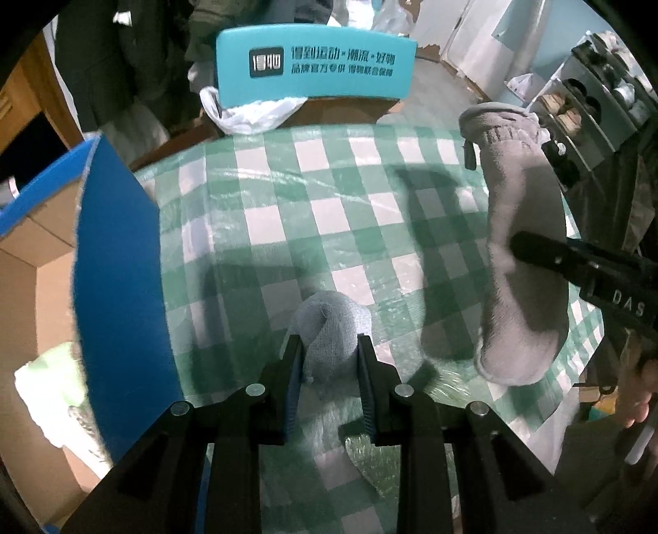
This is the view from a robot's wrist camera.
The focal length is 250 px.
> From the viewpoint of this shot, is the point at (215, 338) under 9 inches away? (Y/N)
Y
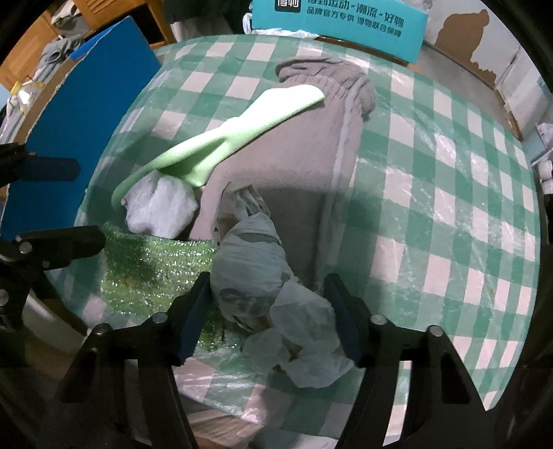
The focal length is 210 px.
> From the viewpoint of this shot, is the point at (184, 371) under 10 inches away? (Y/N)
Y
